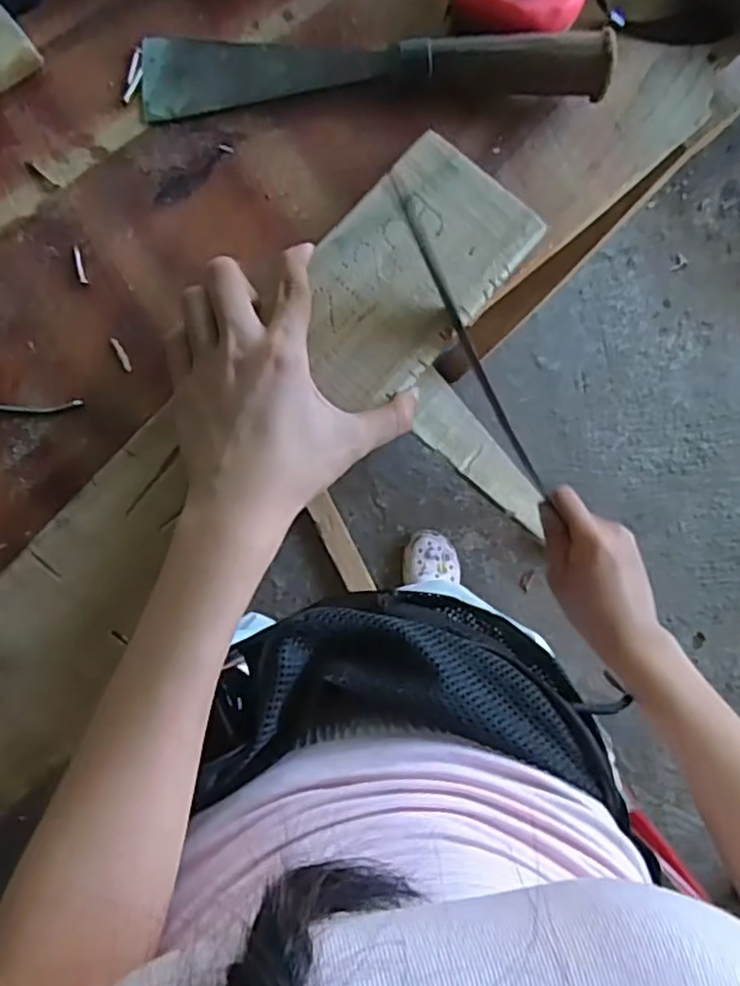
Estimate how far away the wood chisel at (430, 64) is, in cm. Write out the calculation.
Edges: (141, 79), (612, 70)
True size ≈ 24.8 cm
Size in pixels = sqrt((612 - 141)^2 + (79 - 70)^2) = 471 px
Focal length ≈ 690 px
Depth = focal length * true size / size in pixels = 690 * 24.8 / 471 = 36.3 cm
